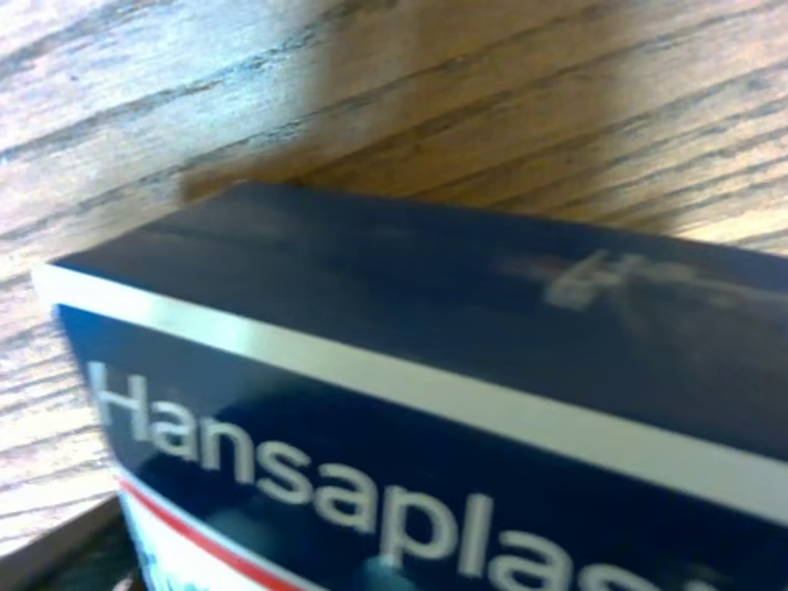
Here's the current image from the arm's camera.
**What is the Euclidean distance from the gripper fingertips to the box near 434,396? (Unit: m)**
About 0.053 m straight-line.

